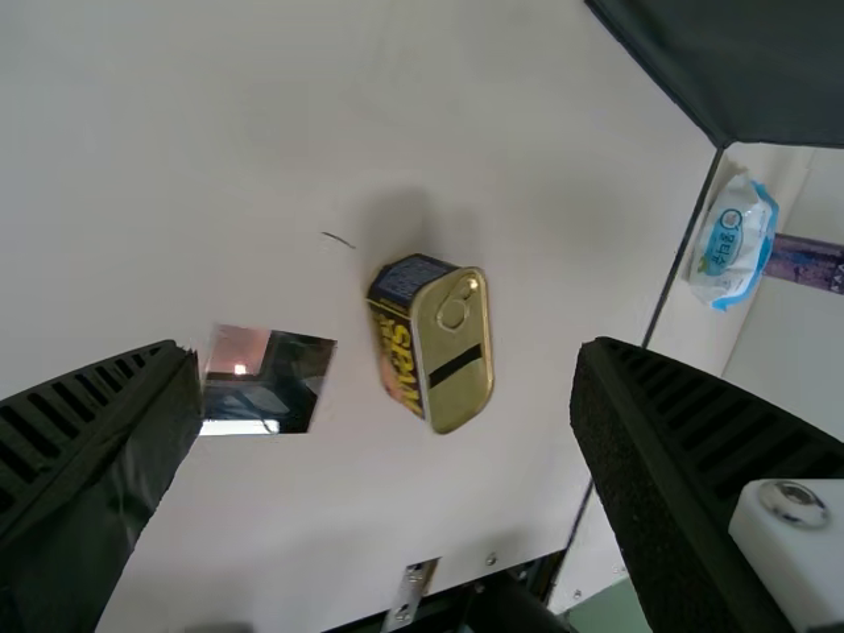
A ruler laid along the tin would read about 10.4 centimetres.
The width across the tin works out to 6.8 centimetres.
